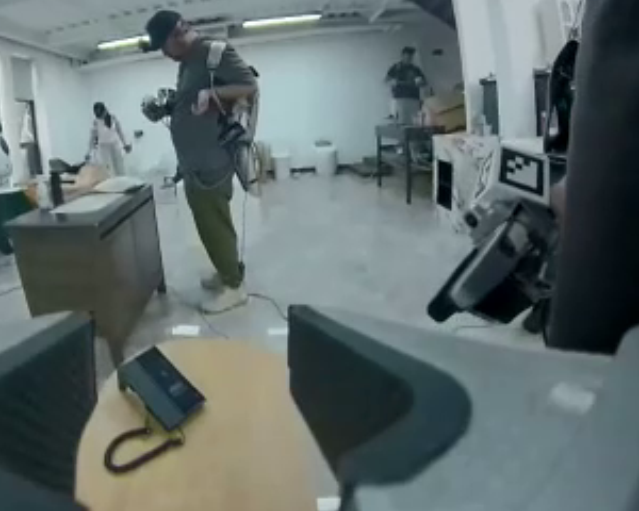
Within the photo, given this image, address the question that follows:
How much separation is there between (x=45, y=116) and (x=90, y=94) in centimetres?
89.6

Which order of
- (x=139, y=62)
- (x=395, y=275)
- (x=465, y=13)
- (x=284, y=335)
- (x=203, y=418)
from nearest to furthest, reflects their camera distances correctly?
(x=203, y=418) < (x=284, y=335) < (x=395, y=275) < (x=465, y=13) < (x=139, y=62)

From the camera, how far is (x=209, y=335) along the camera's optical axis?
166.7cm

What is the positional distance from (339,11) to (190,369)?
208.43 inches

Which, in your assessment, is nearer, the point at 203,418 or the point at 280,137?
the point at 203,418

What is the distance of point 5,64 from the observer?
228.4 cm

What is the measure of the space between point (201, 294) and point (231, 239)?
0.498 meters

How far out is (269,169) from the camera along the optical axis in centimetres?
541.1

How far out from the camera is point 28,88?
288.4 cm

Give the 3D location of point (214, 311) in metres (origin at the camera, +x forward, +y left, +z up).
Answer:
(1.862, 0.587, -0.349)

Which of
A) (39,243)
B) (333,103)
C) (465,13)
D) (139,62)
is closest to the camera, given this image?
(39,243)

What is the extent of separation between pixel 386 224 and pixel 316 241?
0.781 m

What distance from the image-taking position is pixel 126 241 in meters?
1.341

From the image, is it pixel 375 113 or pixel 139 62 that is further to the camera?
pixel 375 113

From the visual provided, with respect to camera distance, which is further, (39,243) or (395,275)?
(395,275)

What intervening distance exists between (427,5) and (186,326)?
493.2cm

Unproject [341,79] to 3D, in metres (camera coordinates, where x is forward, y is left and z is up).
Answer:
(4.972, -0.534, 2.811)

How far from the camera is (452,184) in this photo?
2.920 m

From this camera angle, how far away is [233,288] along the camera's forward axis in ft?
6.392

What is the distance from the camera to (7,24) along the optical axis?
1.952 meters

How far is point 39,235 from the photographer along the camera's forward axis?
974mm

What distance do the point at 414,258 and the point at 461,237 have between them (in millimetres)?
626

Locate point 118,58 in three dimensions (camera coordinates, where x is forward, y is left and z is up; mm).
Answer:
(3572, 2930, 2973)
